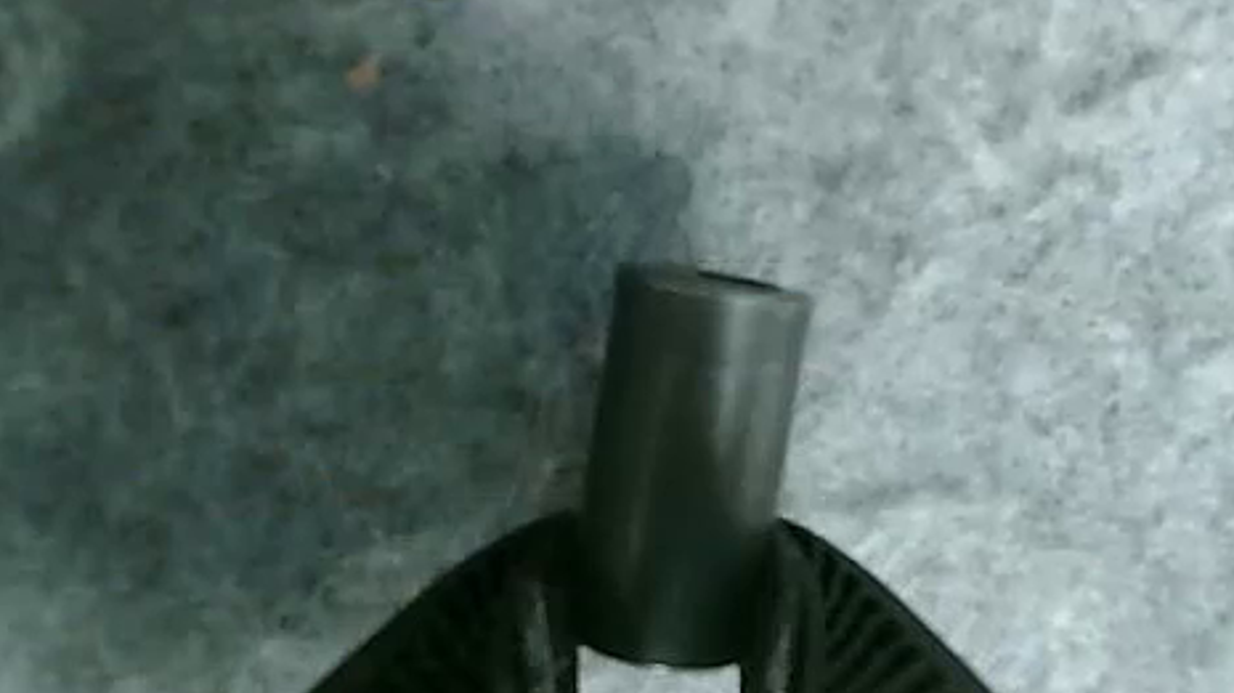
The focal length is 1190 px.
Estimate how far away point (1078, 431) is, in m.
0.152
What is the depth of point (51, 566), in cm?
12.0
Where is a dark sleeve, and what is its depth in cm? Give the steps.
Position in the image: (693, 434)
Edges: (653, 663), (716, 275)
Apparent size = √((716 − 653)² + (663 − 275)²) = 393 px
Actual size ≈ 3.7 cm
Distance from the camera = focal length × actual size ÷ apparent size = 1190 × 3.7 ÷ 393 = 11.2 cm
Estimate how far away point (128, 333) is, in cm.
12.3
